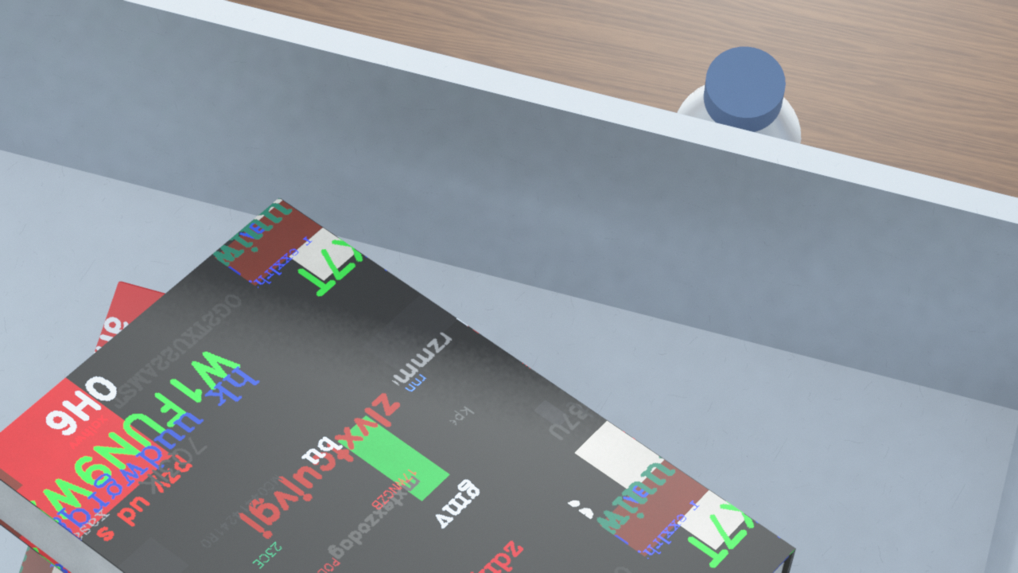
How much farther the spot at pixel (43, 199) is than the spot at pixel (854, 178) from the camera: 0.18 meters.
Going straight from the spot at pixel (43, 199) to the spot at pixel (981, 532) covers 0.41 meters.
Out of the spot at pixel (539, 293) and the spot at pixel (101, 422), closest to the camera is the spot at pixel (101, 422).
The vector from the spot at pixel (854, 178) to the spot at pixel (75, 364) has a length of 0.34 meters.
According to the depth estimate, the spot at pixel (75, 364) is 1.29 meters from the camera.
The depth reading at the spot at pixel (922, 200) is 1.14 meters.
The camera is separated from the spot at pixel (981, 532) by 1.26 meters.
